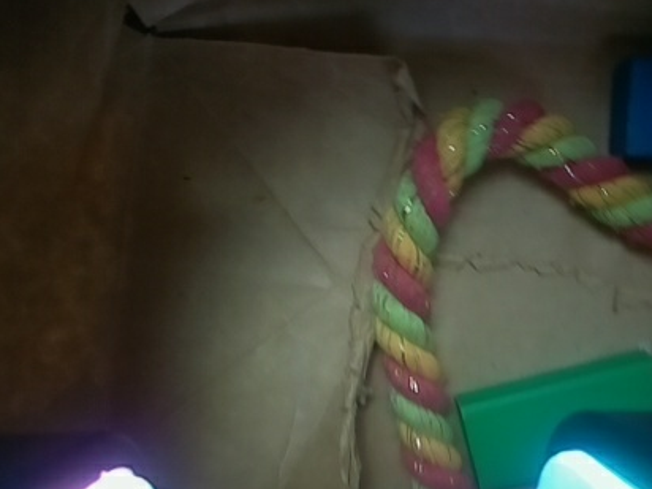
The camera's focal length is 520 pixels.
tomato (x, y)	no tomato in view
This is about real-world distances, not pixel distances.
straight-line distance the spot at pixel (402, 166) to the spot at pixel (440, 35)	47mm
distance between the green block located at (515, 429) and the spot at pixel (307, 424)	65mm
